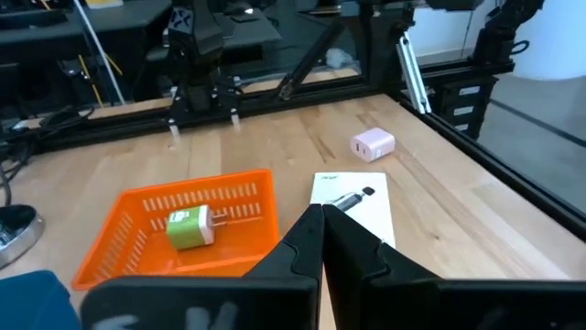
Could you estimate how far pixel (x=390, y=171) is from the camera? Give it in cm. approximately 38.3 cm
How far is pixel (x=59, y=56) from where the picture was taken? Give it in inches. approximately 28.3 in
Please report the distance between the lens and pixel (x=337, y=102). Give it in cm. approximately 57.8 cm
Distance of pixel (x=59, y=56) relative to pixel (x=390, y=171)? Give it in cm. approximately 82.6 cm
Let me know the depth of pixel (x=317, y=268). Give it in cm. approximately 6.2 cm
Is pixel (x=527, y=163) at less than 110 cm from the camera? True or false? false
